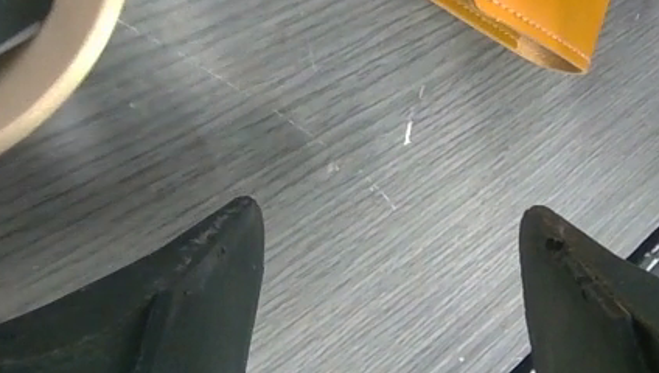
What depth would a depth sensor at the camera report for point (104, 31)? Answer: approximately 91 millimetres
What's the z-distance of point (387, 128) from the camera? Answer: approximately 185 millimetres
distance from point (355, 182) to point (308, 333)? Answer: approximately 43 millimetres
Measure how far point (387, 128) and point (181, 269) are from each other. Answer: approximately 94 millimetres
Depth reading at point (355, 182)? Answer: approximately 183 millimetres
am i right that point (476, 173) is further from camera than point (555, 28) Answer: yes
